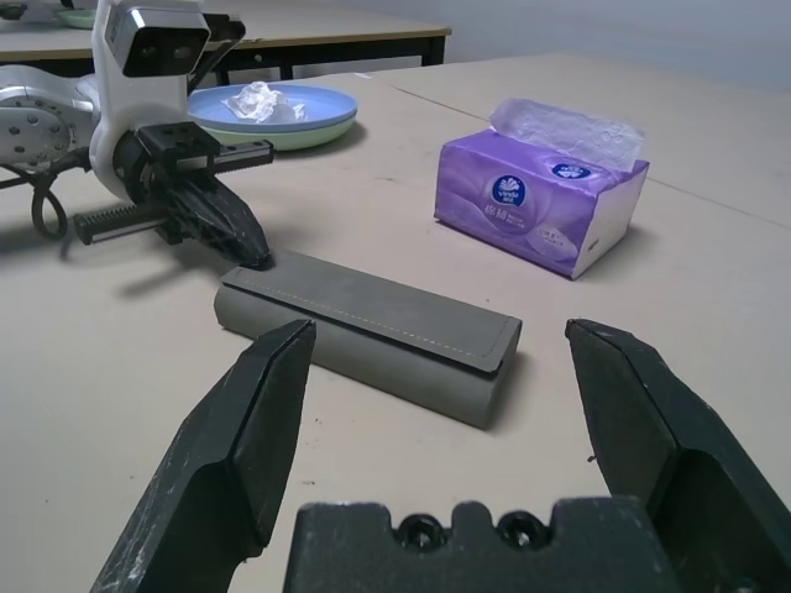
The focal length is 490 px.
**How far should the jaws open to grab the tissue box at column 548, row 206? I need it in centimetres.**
about 8 centimetres

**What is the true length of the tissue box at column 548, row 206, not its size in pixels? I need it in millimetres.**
about 142 millimetres

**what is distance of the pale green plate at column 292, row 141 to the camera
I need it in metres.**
about 0.49 metres

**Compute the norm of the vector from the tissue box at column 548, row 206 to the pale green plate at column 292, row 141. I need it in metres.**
about 0.29 metres

